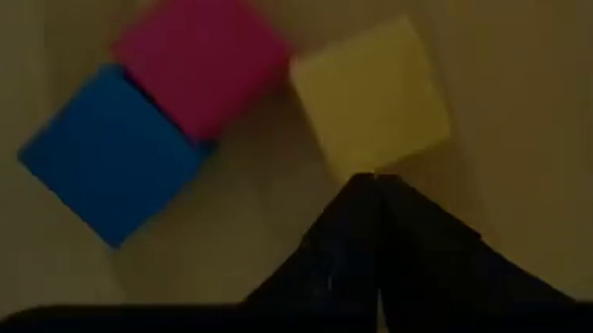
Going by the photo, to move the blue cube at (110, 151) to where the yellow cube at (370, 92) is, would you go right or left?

right

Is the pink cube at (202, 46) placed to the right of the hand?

No.

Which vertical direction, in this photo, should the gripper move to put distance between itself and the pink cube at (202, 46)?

down

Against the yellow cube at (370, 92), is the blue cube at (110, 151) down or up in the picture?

down

